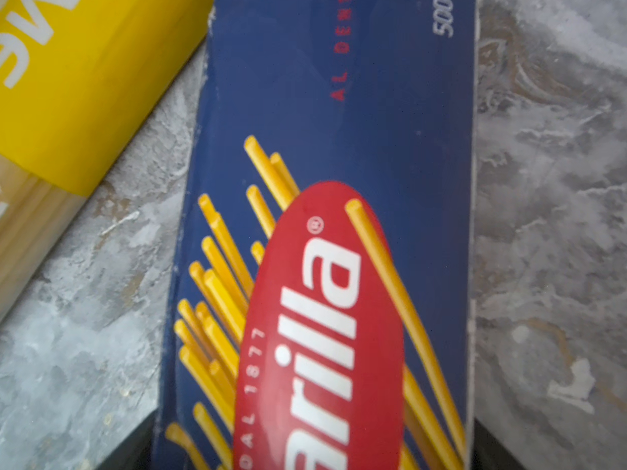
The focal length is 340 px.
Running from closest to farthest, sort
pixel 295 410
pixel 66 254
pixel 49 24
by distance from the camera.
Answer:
1. pixel 295 410
2. pixel 49 24
3. pixel 66 254

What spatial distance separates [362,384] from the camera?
2.42 inches

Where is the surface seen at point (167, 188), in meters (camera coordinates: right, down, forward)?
(-0.052, -0.015, 0.118)

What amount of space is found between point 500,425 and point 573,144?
83 millimetres

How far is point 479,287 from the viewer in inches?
4.11

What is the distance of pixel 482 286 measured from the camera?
0.343 feet

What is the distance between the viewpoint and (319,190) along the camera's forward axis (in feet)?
0.23

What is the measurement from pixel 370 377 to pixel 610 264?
89 mm

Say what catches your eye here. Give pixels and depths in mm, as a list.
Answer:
- spaghetti box [332, 93]: 75 mm

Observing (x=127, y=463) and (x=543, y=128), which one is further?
(x=543, y=128)

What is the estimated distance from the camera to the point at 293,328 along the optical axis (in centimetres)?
6.4

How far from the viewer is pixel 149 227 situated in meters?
0.12

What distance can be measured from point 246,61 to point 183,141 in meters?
0.05

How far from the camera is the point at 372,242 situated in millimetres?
67

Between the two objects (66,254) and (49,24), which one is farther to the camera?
(66,254)

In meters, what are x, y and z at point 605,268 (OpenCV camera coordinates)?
(0.086, 0.009, 0.102)

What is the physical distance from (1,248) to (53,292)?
0.076ft

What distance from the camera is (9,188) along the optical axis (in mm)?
94
